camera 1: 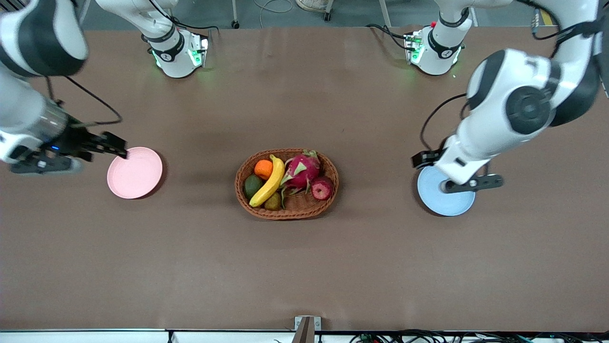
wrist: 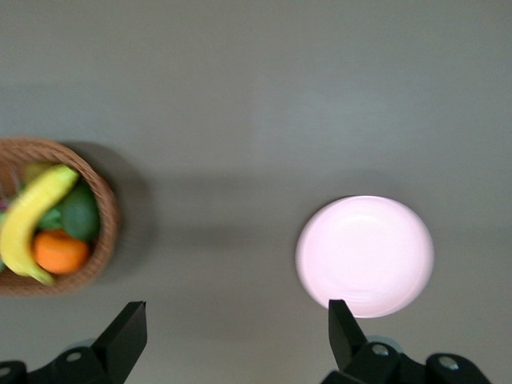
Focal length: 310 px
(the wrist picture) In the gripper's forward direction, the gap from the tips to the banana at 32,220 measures 28.2 centimetres.
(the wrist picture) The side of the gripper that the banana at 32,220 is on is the left.
